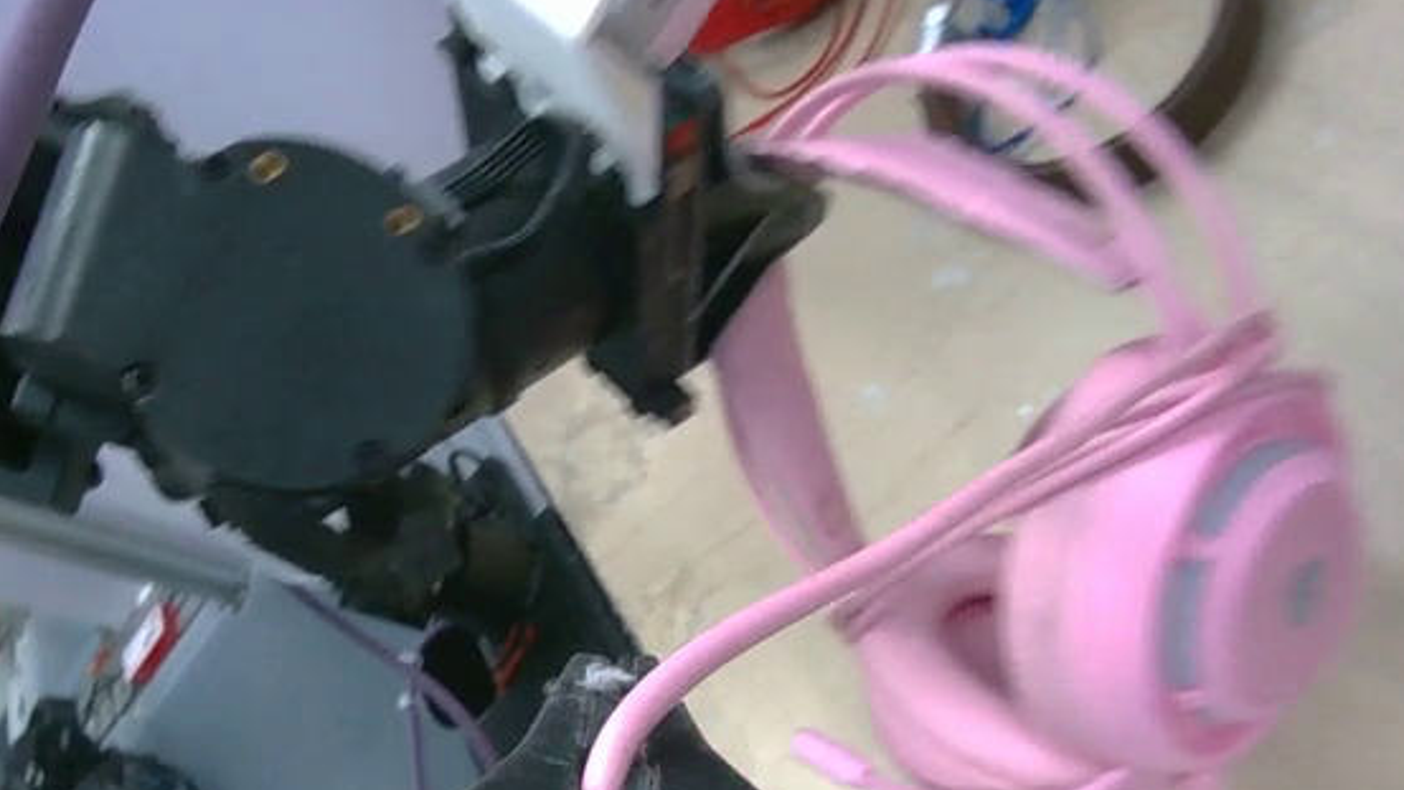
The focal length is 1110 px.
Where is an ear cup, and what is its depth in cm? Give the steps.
Location: (1179, 603)
Opposite edges: (1016, 703), (1355, 503)
Apparent size = sqrt((1355 - 1016)^2 + (703 - 503)^2) = 394 px
Actual size: about 8.6 cm
Distance from the camera = focal length * actual size / apparent size = 1110 * 8.6 / 394 = 24.2 cm
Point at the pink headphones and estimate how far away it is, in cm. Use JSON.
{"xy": [1095, 643], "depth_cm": 24.0}
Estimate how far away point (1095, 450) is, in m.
0.238
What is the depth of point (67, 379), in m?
0.199
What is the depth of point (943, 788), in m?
0.316
